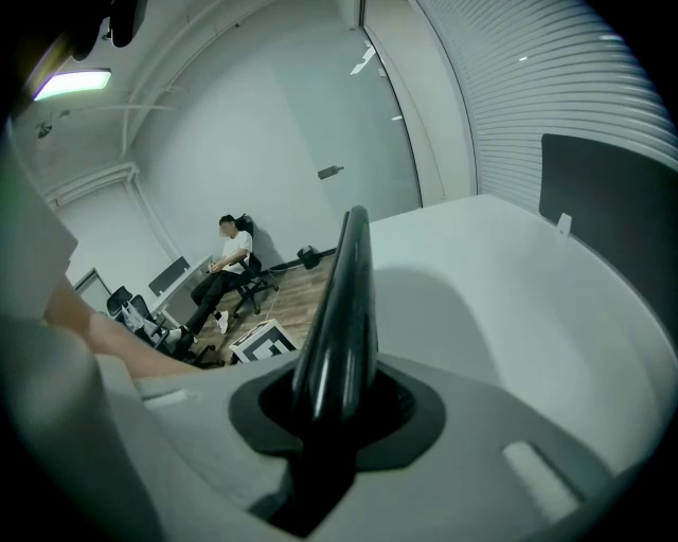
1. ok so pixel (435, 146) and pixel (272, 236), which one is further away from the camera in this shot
pixel (272, 236)
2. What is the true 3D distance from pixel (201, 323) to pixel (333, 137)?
7.3 ft
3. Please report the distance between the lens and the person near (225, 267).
5.0 ft
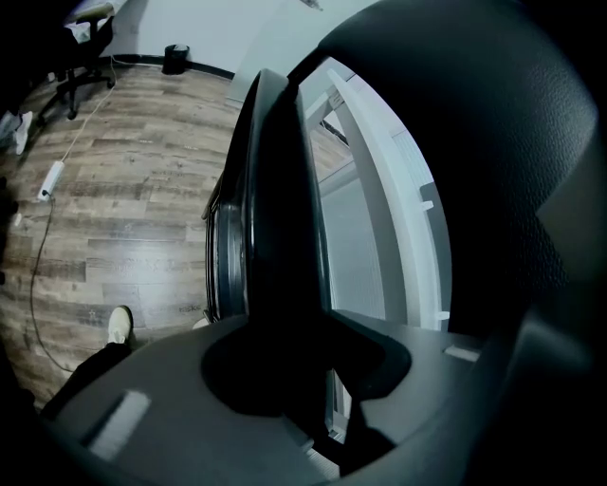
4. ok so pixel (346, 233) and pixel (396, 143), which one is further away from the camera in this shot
pixel (346, 233)
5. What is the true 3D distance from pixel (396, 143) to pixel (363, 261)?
2.5 ft
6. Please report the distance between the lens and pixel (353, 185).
3.0 ft
